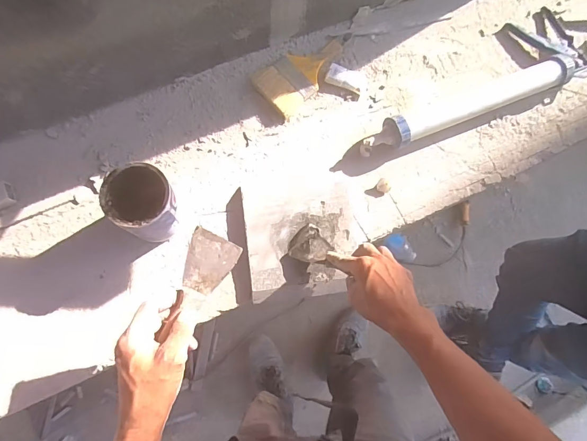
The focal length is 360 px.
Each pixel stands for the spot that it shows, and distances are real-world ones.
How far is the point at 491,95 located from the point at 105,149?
77.3cm

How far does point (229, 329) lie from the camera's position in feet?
4.41

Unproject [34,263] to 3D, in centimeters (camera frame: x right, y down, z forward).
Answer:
(-45.2, 7.4, 62.9)

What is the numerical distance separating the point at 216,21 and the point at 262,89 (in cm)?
14.0

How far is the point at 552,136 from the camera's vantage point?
2.474 ft

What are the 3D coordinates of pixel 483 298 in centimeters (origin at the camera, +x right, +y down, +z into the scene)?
(75.2, 30.8, 142.5)

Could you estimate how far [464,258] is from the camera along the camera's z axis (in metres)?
1.47

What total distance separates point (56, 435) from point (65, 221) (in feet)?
3.35

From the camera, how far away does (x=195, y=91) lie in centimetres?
71.9

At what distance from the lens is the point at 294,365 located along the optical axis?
1322mm

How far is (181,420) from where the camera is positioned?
1.26 meters

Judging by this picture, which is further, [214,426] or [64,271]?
[214,426]

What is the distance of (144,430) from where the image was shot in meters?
0.35

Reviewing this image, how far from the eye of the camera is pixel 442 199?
70.3cm

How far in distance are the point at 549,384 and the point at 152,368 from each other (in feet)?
5.09

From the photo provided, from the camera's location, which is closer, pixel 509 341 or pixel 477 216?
pixel 509 341

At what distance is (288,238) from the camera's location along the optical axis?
0.64 meters

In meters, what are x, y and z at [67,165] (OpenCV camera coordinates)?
(-0.419, -0.103, 0.669)

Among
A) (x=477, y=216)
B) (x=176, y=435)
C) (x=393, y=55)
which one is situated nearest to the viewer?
(x=393, y=55)

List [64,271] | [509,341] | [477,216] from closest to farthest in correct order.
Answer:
1. [64,271]
2. [509,341]
3. [477,216]

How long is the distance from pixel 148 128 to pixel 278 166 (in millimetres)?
261

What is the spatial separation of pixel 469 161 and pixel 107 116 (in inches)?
28.39

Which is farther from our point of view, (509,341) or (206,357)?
(206,357)
